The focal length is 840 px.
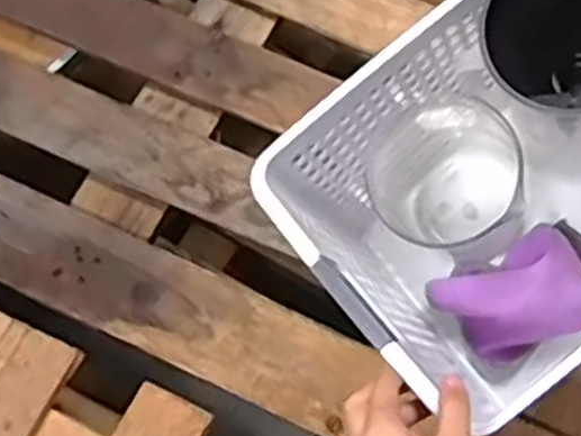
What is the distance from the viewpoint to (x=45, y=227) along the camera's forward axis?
2.961 feet

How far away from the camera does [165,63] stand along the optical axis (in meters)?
0.925

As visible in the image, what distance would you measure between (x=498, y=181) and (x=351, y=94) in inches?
7.87

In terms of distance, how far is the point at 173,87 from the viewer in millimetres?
927

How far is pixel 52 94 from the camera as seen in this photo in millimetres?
941

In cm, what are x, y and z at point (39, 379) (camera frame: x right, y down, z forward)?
(-22.8, 15.2, 85.2)

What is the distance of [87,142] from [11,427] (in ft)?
0.944

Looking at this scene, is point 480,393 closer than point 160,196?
Yes

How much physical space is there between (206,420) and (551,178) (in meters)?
0.405

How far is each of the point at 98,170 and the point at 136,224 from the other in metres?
0.068

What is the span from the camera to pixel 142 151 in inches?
35.81

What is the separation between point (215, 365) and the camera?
826mm

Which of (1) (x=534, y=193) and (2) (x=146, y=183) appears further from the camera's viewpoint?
(2) (x=146, y=183)

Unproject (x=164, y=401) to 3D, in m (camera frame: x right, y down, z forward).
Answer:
(-0.113, 0.174, 0.836)

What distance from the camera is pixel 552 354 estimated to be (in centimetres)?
72.5

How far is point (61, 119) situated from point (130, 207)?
0.387 ft

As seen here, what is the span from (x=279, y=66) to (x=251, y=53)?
0.116 feet

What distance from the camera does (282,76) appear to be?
911 millimetres

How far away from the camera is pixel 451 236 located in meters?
0.774

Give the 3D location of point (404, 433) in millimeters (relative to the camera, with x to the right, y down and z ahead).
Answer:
(66, 123, 477)
